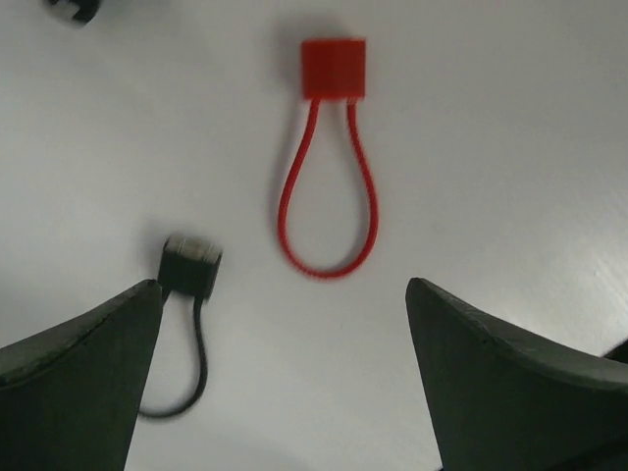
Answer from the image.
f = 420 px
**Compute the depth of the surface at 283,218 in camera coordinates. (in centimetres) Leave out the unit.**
25.4

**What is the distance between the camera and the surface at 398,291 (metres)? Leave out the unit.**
0.282

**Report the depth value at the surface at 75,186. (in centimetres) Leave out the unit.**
24.2

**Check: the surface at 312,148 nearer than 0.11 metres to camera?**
no

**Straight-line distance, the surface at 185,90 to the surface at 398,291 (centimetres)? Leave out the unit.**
18.1

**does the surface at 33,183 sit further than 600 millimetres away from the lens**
no

